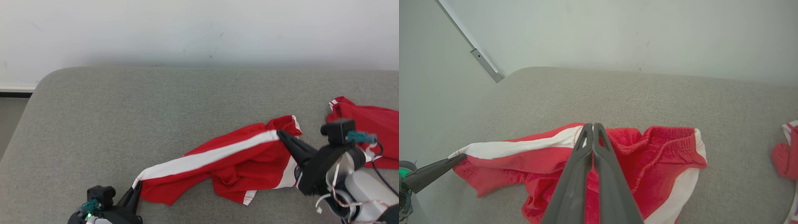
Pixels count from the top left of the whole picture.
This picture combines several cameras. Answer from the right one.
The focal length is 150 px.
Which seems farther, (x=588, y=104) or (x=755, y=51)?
(x=755, y=51)

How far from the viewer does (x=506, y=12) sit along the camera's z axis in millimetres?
641

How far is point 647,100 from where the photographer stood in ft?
0.928

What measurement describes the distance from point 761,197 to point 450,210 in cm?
44.2

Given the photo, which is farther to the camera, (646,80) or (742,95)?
(646,80)

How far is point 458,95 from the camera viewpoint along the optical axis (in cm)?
88.2

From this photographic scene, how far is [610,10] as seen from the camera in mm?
439

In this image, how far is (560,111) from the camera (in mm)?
313

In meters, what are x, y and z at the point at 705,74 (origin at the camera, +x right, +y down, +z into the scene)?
(0.318, -0.109, 0.441)

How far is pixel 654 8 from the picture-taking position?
1.265 feet

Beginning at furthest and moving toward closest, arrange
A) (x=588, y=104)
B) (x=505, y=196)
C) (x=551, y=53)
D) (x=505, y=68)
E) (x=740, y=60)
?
(x=505, y=68), (x=551, y=53), (x=740, y=60), (x=588, y=104), (x=505, y=196)

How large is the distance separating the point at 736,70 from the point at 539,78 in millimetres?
548

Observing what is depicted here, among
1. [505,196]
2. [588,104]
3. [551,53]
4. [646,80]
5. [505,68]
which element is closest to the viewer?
[505,196]

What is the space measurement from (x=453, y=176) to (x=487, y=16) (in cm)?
76.1

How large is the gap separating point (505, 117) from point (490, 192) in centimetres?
16.9

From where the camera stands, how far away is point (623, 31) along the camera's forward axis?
469 mm

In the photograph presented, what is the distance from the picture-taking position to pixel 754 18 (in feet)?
1.001

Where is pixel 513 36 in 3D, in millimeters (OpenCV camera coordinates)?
(-407, -362, 732)

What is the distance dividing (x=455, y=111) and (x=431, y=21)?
49.0 cm

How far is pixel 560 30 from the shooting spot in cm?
57.8

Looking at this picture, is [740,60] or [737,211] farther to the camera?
[740,60]

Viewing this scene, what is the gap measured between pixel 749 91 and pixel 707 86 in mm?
64

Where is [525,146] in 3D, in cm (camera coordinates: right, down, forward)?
(-8.9, 4.3, 18.8)
